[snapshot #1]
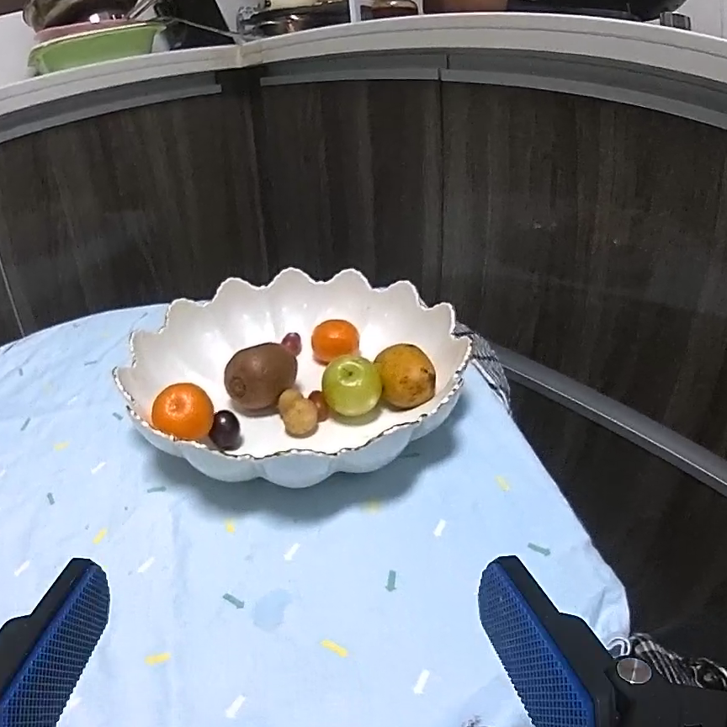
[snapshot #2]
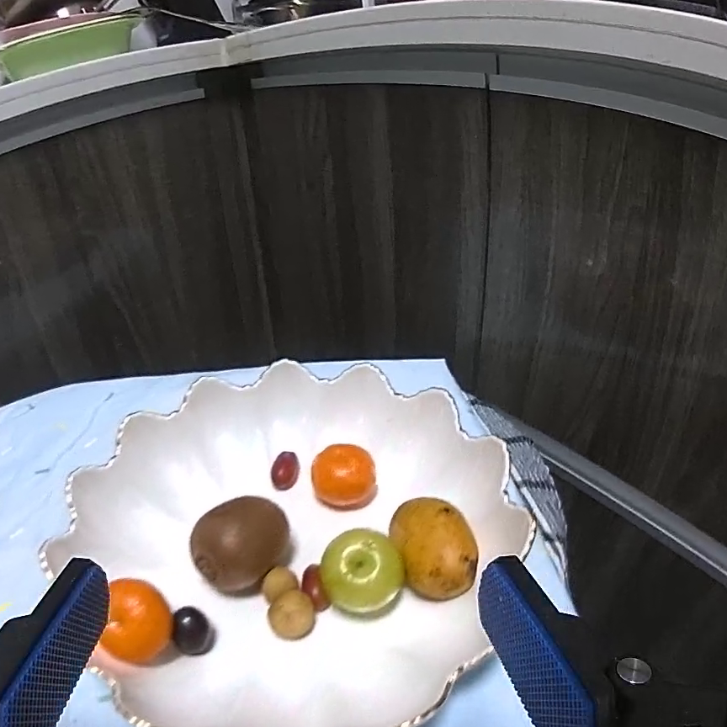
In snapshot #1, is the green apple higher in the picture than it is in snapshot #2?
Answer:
yes
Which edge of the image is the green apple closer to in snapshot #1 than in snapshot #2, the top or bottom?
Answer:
top
